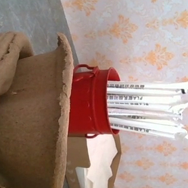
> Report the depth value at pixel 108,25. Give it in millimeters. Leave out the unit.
535
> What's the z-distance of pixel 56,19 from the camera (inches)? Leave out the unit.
18.4
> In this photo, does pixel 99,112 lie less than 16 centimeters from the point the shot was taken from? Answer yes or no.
no
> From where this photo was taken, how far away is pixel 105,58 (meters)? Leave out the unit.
0.583
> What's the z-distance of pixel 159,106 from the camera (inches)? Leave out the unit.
15.8
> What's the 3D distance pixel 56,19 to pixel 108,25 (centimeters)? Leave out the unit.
11.7
